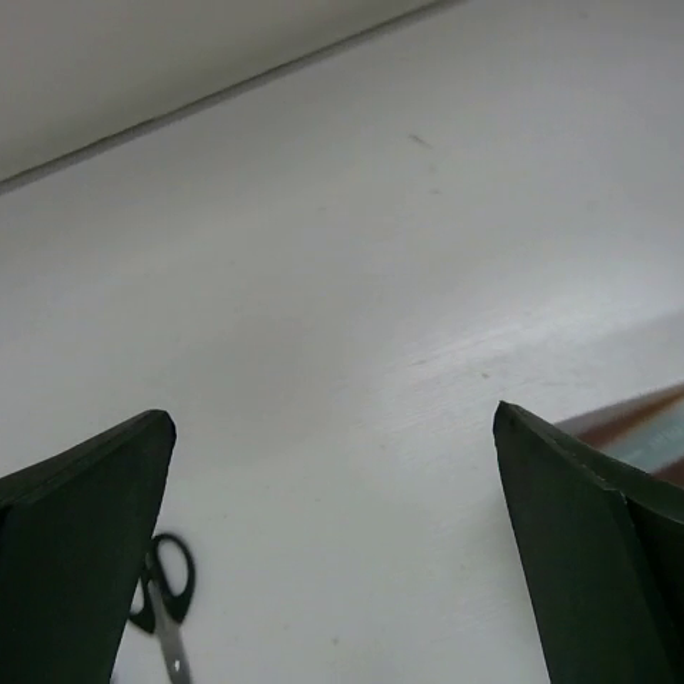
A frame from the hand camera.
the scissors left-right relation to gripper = left
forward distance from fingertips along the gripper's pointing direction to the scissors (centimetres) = 2.7
